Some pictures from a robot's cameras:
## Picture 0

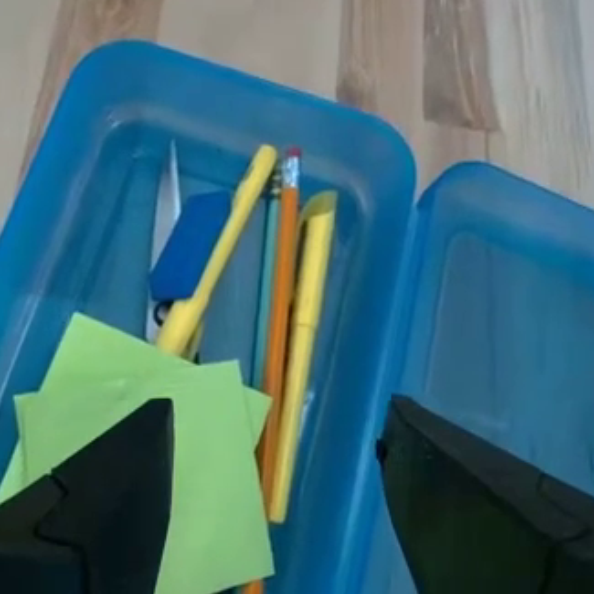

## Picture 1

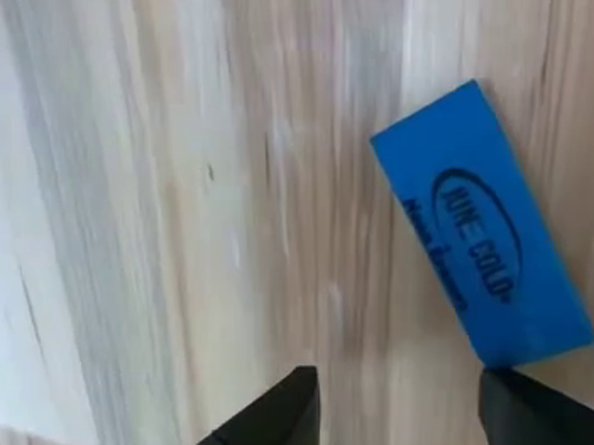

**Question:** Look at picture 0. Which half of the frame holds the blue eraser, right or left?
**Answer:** Left

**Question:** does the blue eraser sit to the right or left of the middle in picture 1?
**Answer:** Right

